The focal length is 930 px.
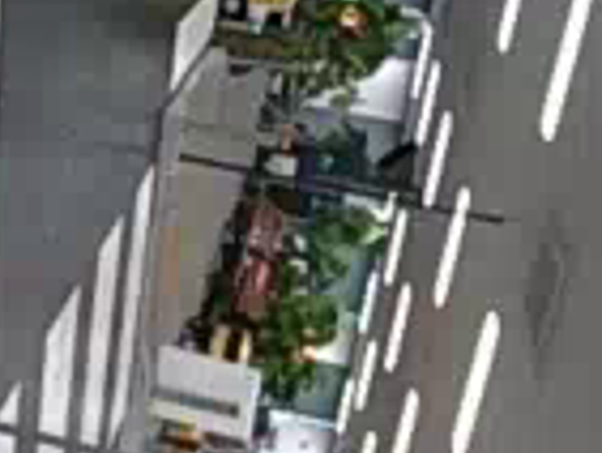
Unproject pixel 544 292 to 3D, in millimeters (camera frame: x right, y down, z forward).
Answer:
(1454, 385, 6017)

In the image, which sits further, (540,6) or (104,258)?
(540,6)

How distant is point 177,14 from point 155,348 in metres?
3.21

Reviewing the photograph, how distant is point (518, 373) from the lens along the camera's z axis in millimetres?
6328

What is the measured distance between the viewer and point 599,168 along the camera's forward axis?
17.554ft

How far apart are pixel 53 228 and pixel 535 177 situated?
3671 millimetres

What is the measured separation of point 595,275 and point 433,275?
15.613 ft

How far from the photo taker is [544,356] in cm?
582.5

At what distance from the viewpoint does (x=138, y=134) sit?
19.827 ft

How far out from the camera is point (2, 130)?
3.33m

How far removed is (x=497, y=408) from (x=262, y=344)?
4.73 m

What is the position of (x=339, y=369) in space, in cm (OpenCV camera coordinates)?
(51.1, 213.5, 1460.9)

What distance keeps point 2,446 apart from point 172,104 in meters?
3.34

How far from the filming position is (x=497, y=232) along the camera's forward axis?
761.2cm

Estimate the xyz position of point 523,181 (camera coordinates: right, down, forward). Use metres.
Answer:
(1.584, -0.347, 7.062)

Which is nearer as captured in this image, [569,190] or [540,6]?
[569,190]

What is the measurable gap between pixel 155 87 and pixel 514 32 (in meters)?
3.50

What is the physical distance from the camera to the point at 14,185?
363.1cm

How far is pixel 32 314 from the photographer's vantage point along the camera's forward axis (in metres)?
4.27

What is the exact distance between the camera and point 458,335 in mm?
8270
